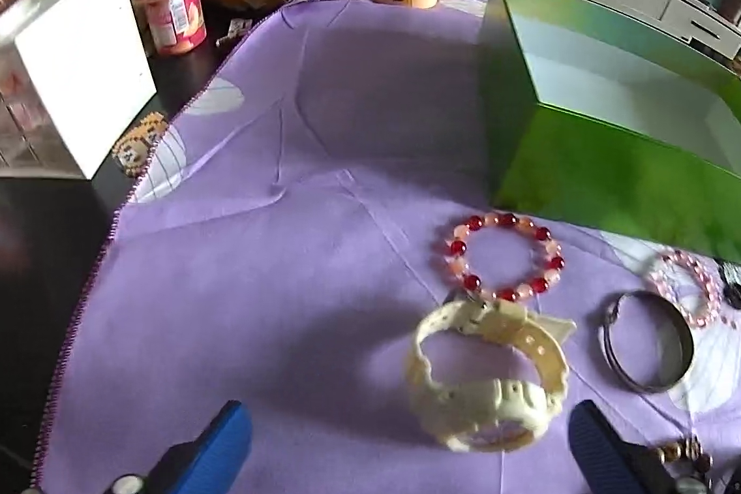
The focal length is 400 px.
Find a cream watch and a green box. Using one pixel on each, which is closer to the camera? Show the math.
Cream watch: at (479, 414), depth: about 12.5 cm
Green box: at (616, 128), depth: about 15.0 cm
Depths: 12.5 < 15.0
Closer: cream watch
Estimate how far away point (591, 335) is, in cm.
18.5
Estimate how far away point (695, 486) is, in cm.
6.4
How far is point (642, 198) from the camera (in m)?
0.19
